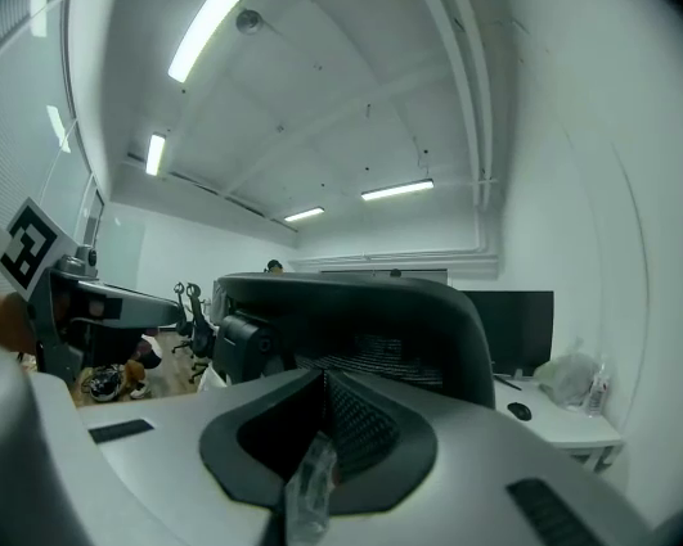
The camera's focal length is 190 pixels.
Query: how far away is the spot at (326, 186) from the camera in this shot
(1) 405 centimetres
(2) 192 centimetres
(3) 1807 centimetres
(4) 856 centimetres
Result: (1)
Query: Which would the camera see as farther away: the spot at (255, 244) or the spot at (351, 158)?
(1) the spot at (255, 244)
(2) the spot at (351, 158)
Result: (1)
Query: Depth reading at the spot at (202, 257)?
(1) 394 centimetres
(2) 567 centimetres
Result: (1)
Query: What distance separates the spot at (305, 168) from the camera?
(1) 82 centimetres
(2) 346 centimetres
(3) 40 centimetres
(4) 168 centimetres
Result: (2)
Query: Checking: how far is the spot at (354, 261) from my camera right now?
(1) 487 centimetres
(2) 105 centimetres
(3) 226 centimetres
(4) 1051 centimetres
Result: (1)
Query: What distance separates the spot at (169, 235) from the camera?
(1) 226 centimetres
(2) 332 centimetres
Result: (2)
